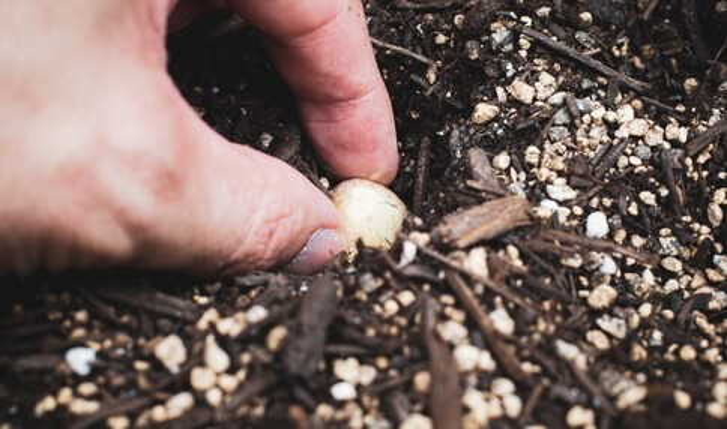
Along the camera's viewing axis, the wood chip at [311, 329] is twenty-one centimetres out.
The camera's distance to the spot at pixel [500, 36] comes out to twenty-seven centimetres.
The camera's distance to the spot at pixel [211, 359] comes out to twenty-one centimetres.
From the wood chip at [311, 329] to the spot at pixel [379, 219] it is five centimetres.
